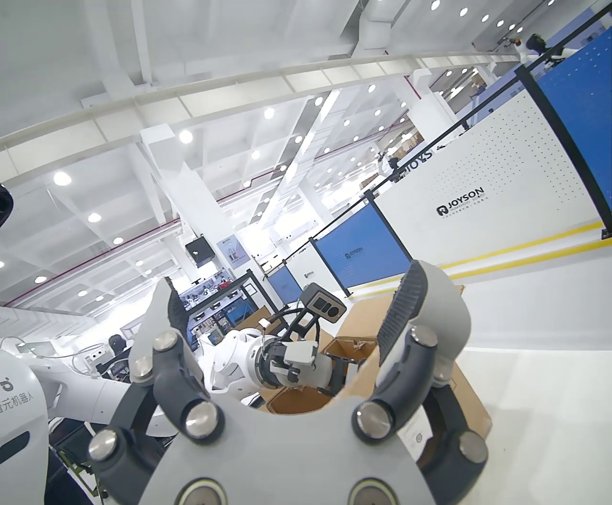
I want to know how far the surface at column 541, row 340 is from the camera.

About 1.06 metres.

What is the depth value of the surface at column 544, row 198?

1.49 metres, roughly.

How much larger is the depth of the surface at column 518, row 235 than that of the surface at column 518, row 457?

Depth difference is 1.45 metres.

Which of these two is further from the camera: the surface at column 374, row 141, the surface at column 409, row 181?

The surface at column 374, row 141 sits farther back.

Depth estimate for the surface at column 465, row 190, please.

1.84 metres or so.

